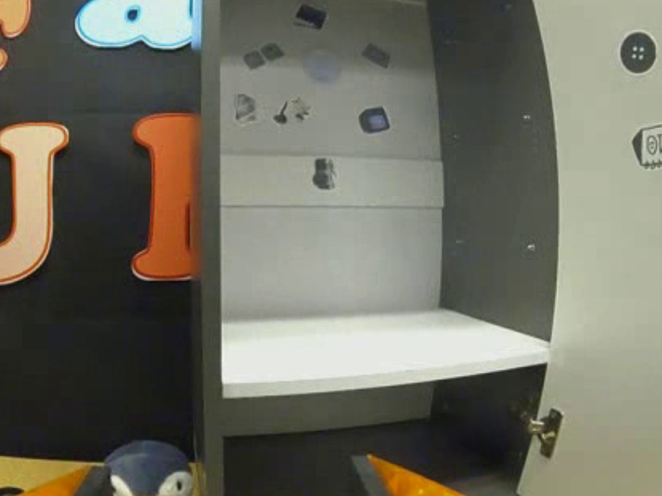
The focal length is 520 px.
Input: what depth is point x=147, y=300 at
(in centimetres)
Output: ~81.4 centimetres
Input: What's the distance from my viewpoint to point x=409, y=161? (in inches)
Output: ~29.0 inches
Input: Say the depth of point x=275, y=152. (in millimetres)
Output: ~694 millimetres
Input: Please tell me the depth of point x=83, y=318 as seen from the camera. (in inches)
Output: ~30.9 inches
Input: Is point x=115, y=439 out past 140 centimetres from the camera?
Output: no
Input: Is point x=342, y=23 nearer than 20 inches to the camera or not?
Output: no
